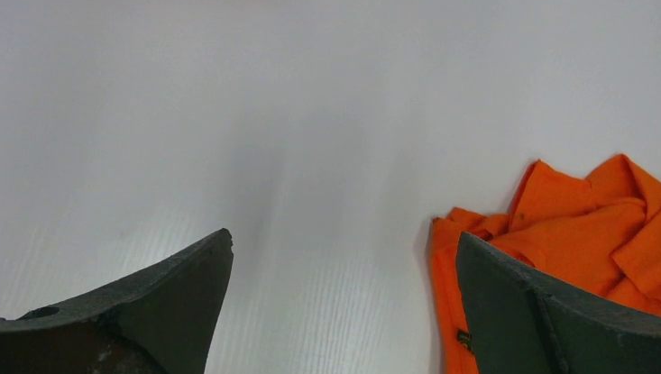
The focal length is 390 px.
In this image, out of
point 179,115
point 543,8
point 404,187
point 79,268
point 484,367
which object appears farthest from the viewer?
point 543,8

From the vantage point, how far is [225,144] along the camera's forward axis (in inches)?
11.64

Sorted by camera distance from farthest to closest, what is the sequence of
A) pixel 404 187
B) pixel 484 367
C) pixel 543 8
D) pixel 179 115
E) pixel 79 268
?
pixel 543 8, pixel 404 187, pixel 179 115, pixel 79 268, pixel 484 367

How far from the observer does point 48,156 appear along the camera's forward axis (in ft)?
0.870

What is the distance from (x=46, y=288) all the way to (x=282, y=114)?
0.198 m

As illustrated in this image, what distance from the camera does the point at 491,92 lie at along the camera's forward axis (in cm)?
36.6

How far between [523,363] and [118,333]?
9.0 centimetres

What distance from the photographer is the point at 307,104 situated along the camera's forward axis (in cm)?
31.7

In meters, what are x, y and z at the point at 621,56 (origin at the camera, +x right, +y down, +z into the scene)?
(0.326, -0.147, 0.421)

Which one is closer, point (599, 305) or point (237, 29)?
point (599, 305)

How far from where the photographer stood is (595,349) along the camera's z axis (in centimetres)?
6.5

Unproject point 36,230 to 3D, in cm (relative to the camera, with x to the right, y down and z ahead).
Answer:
(-19.0, 2.8, 25.7)

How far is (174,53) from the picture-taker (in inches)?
11.68

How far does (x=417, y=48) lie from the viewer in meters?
0.352

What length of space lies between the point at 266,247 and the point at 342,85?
14.7cm

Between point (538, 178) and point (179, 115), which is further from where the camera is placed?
point (538, 178)

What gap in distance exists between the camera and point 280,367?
280 mm

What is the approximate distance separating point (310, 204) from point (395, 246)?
0.256 ft

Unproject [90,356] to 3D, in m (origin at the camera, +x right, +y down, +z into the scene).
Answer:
(-0.041, 0.029, 0.067)

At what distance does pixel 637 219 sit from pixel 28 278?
1.706 feet

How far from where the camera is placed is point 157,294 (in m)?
0.090

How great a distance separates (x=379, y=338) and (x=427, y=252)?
0.263ft

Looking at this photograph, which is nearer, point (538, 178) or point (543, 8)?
point (538, 178)
